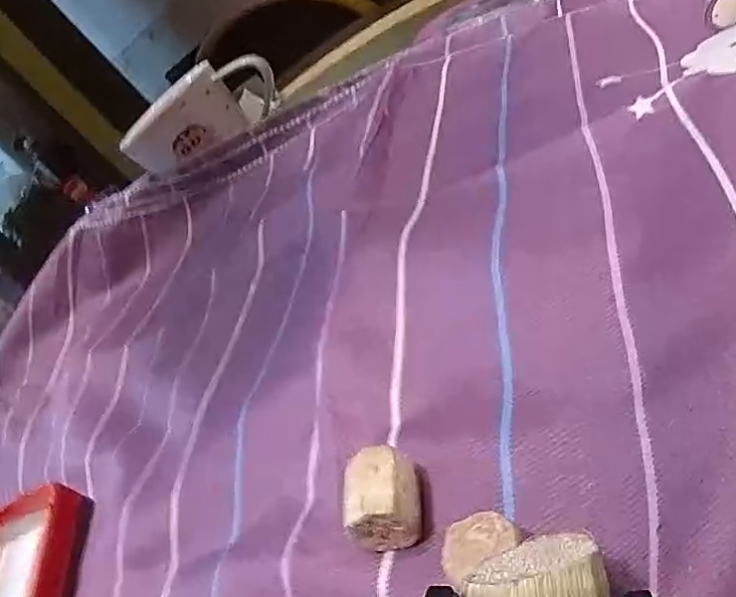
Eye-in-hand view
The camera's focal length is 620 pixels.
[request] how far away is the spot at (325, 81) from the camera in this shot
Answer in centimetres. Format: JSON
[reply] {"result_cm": 60.9}
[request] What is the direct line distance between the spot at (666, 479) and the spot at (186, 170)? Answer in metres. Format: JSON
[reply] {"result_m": 0.454}
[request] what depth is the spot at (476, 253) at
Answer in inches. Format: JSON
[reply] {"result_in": 9.6}
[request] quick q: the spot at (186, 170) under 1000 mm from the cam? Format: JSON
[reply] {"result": true}
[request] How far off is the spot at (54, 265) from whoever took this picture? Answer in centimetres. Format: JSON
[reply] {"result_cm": 52.3}
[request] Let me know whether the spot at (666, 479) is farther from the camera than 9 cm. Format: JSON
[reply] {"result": true}
